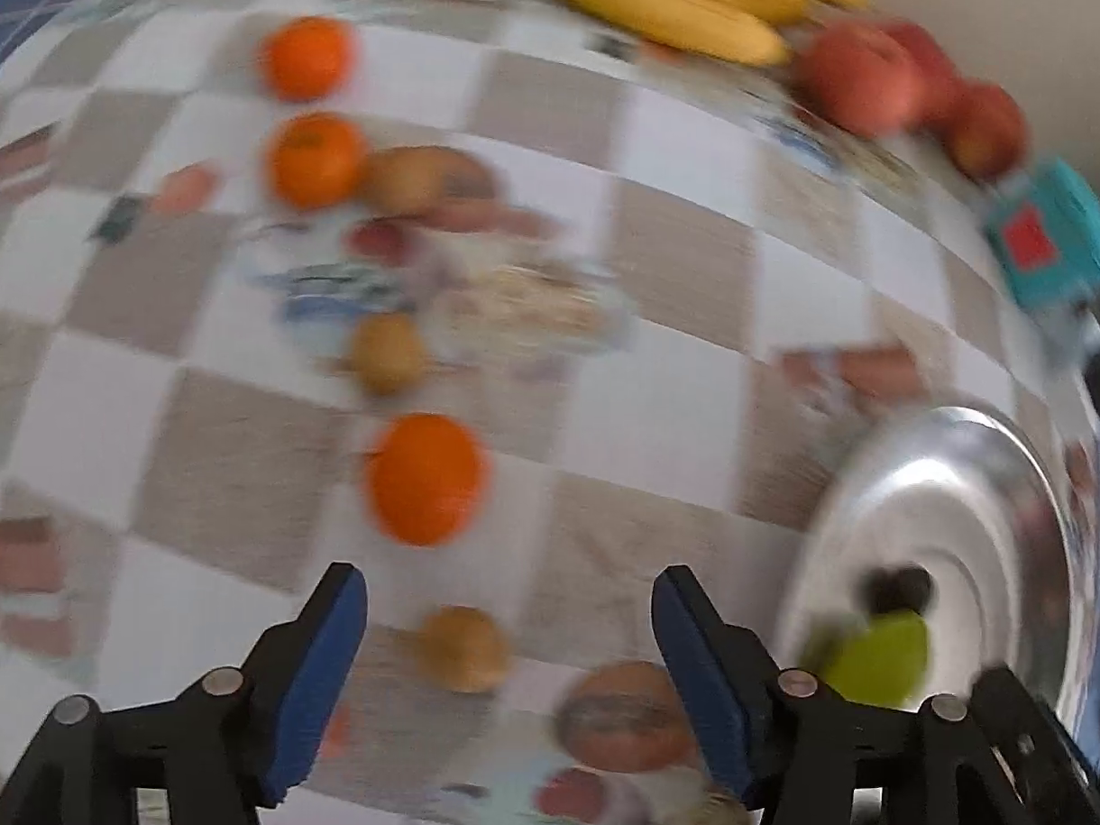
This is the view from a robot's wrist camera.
Prompt: Someone sees this photo directly on a screen. Which half, right or left, should they look at to find the green fruit at pixel 877,667?
Response: right

Prompt: If the orange at pixel 426,468 is struck on the side facing away from the green fruit at pixel 877,667, which way does it get knocked from the camera's view, right or left?
Response: right

